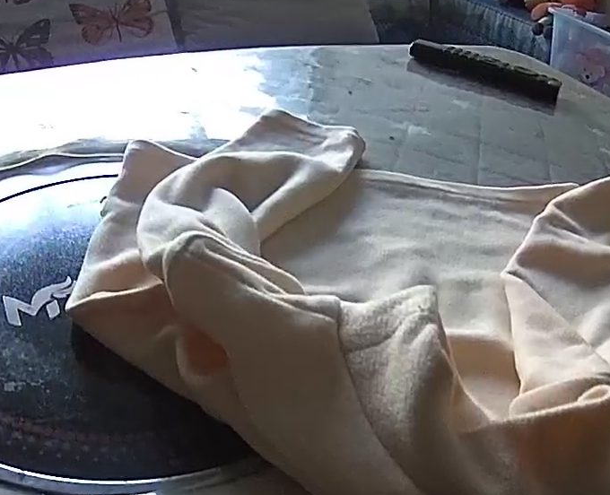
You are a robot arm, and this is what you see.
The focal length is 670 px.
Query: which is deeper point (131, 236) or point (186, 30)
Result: point (186, 30)
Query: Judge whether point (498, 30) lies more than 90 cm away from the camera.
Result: yes
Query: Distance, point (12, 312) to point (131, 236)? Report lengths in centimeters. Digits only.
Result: 7.5
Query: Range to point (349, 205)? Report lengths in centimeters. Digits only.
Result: 37.8
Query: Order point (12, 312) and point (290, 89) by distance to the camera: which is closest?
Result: point (12, 312)
